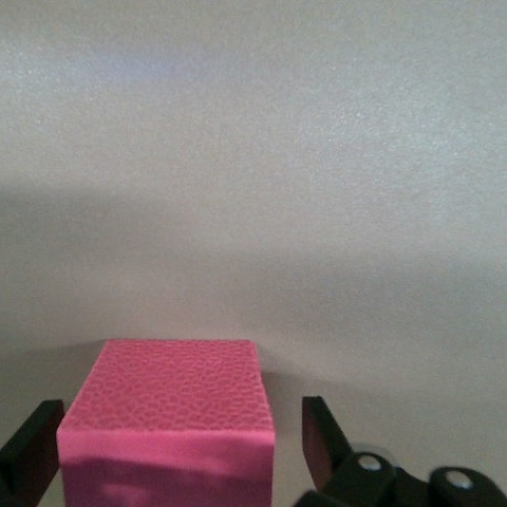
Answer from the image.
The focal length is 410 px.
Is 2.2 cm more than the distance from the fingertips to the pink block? No
